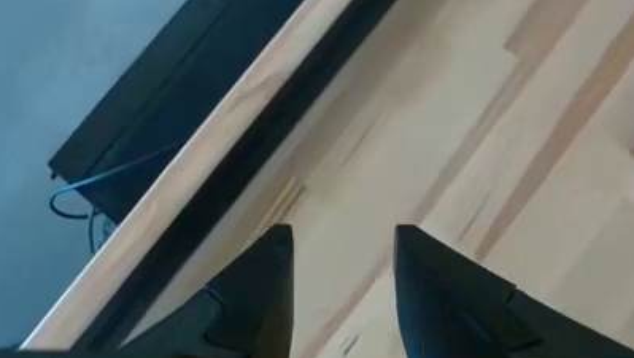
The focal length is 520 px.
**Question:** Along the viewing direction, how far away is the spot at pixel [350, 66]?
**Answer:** 319 mm.

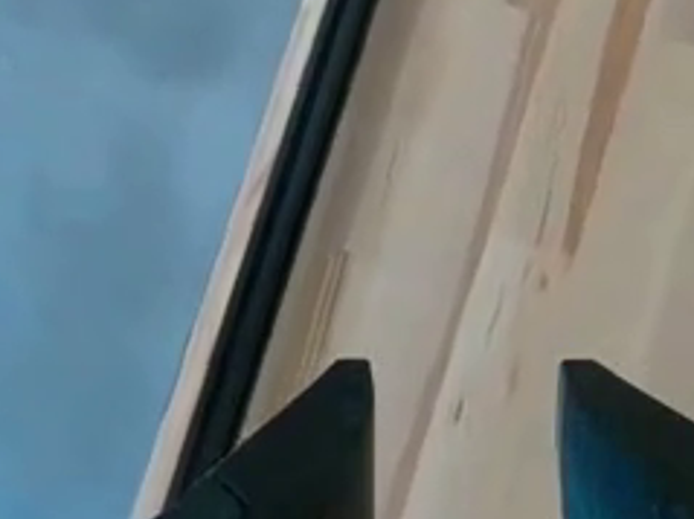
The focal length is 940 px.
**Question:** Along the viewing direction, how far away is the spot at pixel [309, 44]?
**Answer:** 501 mm.

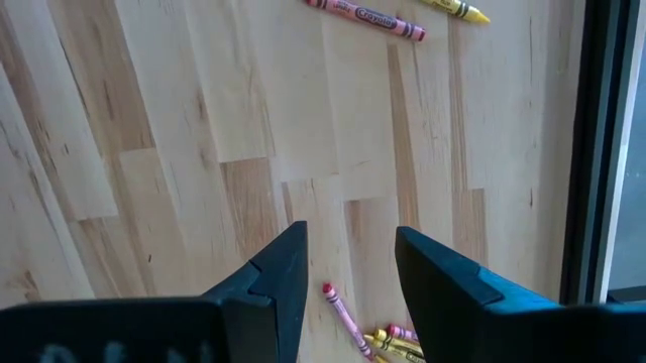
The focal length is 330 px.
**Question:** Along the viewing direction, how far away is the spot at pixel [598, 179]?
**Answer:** 252 mm.

